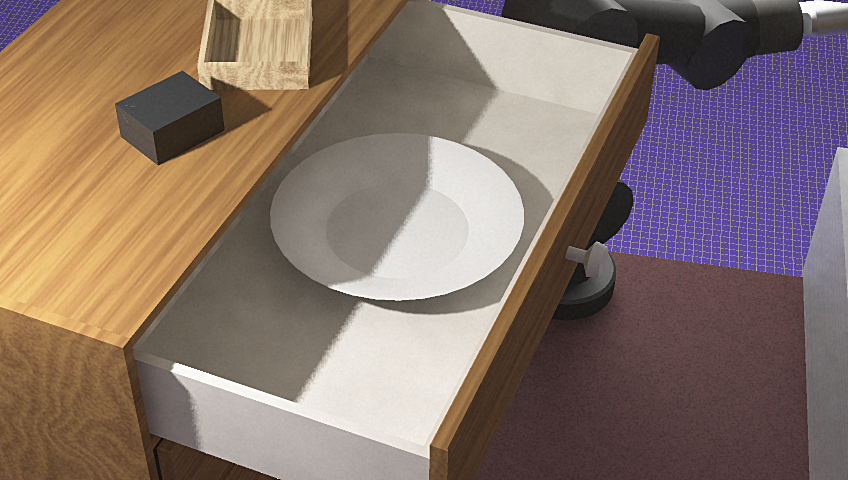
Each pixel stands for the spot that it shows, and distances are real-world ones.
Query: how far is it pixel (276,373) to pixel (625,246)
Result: A string stretched from pixel (276,373) to pixel (625,246) would measure 2.024 meters.
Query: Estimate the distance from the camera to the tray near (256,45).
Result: The depth of the tray near (256,45) is 1.085 meters.
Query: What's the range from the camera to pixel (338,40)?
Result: The depth of pixel (338,40) is 1.097 meters.
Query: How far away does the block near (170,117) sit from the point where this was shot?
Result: The z-distance from the camera to the block near (170,117) is 0.964 meters.
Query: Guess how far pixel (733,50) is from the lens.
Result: The depth at pixel (733,50) is 1.612 meters.
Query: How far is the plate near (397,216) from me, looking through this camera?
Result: The z-distance from the camera to the plate near (397,216) is 1.079 meters.
